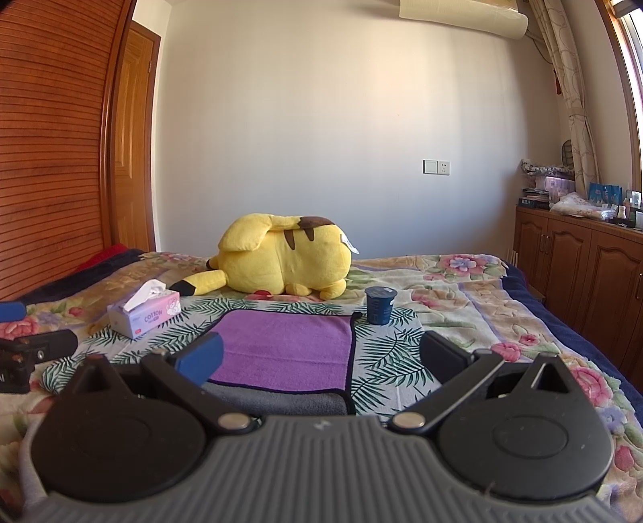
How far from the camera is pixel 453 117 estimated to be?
5.129ft

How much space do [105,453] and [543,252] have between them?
5.979ft

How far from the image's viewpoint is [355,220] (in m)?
1.806

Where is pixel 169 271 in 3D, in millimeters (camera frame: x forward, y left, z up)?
(943, 534, -27)

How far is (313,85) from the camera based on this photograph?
1609mm

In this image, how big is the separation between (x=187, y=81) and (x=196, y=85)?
89mm

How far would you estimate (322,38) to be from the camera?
1.512 meters

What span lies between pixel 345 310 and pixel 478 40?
2.024 metres

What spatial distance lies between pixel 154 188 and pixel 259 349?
189.7cm

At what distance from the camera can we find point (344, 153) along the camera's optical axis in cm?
170.9

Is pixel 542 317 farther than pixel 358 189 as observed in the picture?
No

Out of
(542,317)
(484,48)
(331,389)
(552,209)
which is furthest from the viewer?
(484,48)

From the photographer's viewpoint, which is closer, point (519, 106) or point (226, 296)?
point (226, 296)

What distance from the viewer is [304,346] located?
1.678 feet

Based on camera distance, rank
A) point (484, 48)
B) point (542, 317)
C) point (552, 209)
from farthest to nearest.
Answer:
point (484, 48) → point (552, 209) → point (542, 317)

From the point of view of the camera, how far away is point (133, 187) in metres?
1.655

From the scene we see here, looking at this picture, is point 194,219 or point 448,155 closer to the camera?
point 448,155

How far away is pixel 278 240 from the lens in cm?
83.2

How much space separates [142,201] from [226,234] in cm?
143.0

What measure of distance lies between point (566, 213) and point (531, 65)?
119.6cm

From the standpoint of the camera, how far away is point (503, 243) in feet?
5.634

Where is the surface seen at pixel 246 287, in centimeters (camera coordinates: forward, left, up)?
(80.3, 21.1, -6.4)

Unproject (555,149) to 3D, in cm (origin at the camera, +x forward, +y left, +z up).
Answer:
(148.5, -161.9, 79.6)
